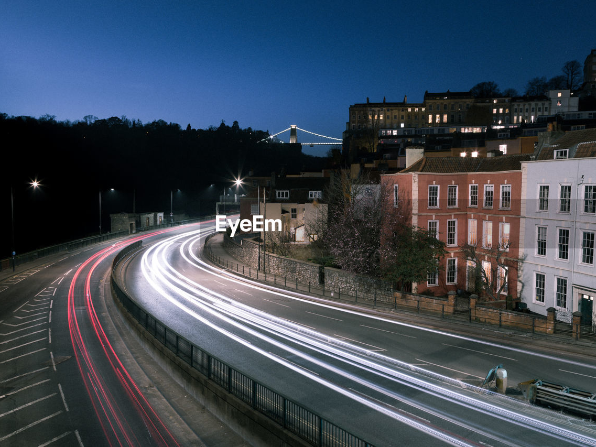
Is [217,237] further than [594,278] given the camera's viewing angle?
Yes

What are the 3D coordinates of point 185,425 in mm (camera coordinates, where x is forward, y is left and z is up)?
(12990, 3593, -6443)

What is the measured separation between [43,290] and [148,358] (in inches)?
812

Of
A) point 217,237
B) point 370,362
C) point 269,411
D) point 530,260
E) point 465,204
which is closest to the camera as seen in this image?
point 269,411

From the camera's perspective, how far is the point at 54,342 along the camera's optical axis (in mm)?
21075

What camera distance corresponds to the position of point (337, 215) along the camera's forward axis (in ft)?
127

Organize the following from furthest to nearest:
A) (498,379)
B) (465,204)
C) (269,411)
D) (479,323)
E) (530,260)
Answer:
(465,204) > (530,260) > (479,323) > (498,379) > (269,411)

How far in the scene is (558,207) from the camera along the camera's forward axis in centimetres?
2453

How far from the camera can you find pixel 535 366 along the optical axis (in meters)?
16.4

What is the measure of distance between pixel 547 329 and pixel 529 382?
24.0ft

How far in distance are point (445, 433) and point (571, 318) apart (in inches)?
655

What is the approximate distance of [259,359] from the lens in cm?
1724

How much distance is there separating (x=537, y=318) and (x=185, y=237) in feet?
186

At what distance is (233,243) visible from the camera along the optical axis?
165 feet

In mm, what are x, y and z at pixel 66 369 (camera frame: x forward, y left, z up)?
(17403, 9862, -6246)

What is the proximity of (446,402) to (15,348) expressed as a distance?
66.2 feet

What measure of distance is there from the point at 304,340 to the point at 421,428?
8.65m

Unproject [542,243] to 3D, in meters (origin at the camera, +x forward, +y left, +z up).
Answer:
(25.69, -15.50, -1.30)

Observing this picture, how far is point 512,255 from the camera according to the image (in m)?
27.5

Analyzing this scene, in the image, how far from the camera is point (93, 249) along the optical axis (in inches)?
2203

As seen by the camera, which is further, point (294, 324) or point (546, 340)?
point (294, 324)

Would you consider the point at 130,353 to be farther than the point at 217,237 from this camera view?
No

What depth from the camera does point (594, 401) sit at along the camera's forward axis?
12133 millimetres
